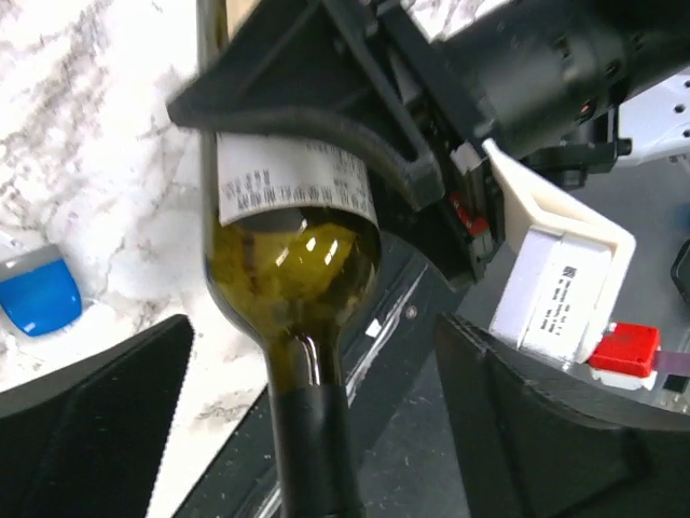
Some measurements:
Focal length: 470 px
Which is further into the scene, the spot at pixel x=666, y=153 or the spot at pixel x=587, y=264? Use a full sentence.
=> Comparing the spot at pixel x=587, y=264 and the spot at pixel x=666, y=153, the more distant object is the spot at pixel x=666, y=153.
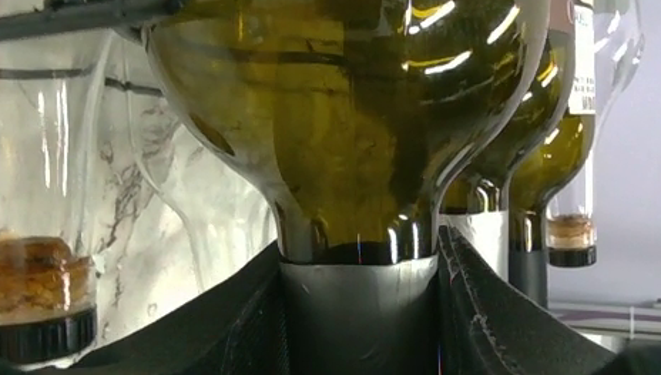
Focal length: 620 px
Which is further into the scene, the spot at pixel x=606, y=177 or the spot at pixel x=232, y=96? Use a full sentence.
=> Comparing the spot at pixel x=232, y=96 and the spot at pixel x=606, y=177, the more distant object is the spot at pixel x=606, y=177.
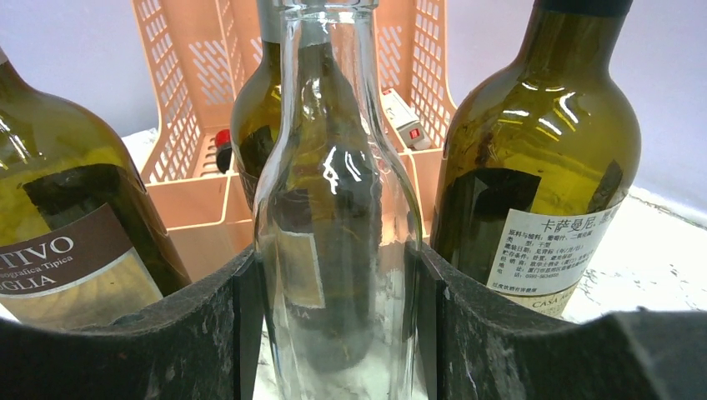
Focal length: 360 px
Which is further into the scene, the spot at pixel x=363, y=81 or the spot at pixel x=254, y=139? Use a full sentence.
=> Comparing the spot at pixel x=254, y=139 and the spot at pixel x=363, y=81, the more distant object is the spot at pixel x=254, y=139.
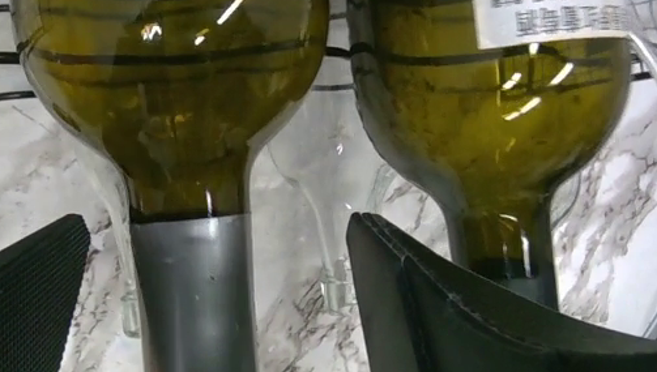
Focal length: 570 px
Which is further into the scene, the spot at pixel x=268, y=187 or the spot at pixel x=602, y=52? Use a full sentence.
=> Comparing the spot at pixel x=602, y=52 and the spot at pixel x=268, y=187, the more distant object is the spot at pixel x=268, y=187.
